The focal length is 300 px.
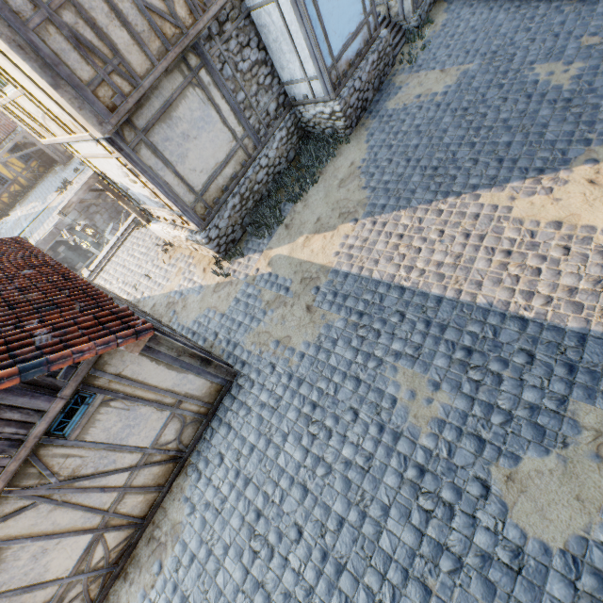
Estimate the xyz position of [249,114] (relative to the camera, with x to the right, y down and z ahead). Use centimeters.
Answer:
(-144, -515, 830)

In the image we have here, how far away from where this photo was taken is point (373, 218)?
7.14 m

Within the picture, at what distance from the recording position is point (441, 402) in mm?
4746

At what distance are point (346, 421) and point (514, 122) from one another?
7.38 m

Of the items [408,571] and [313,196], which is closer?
[408,571]

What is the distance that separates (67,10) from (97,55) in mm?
574

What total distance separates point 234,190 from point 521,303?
728cm

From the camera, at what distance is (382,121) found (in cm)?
872

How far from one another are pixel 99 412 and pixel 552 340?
272 inches

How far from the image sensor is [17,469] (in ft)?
12.2

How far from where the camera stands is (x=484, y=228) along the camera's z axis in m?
5.81

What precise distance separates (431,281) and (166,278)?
7.92 m

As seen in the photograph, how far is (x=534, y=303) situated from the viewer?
4832 millimetres

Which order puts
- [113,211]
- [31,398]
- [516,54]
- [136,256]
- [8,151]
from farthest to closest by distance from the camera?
[8,151] > [113,211] > [136,256] > [516,54] > [31,398]

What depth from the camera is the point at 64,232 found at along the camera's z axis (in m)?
16.7

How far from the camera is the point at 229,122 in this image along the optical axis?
26.0 ft

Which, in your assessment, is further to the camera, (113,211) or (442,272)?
(113,211)

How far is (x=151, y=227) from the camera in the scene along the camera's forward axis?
9906 mm

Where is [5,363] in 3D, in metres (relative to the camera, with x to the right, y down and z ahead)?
(-2.99, 0.62, 3.04)

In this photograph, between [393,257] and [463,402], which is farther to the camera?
[393,257]

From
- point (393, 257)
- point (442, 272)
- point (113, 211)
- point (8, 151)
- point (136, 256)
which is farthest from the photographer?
point (8, 151)

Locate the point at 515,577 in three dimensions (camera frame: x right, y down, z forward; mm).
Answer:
(2537, 3262, 3568)

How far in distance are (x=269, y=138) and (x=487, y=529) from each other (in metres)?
9.89
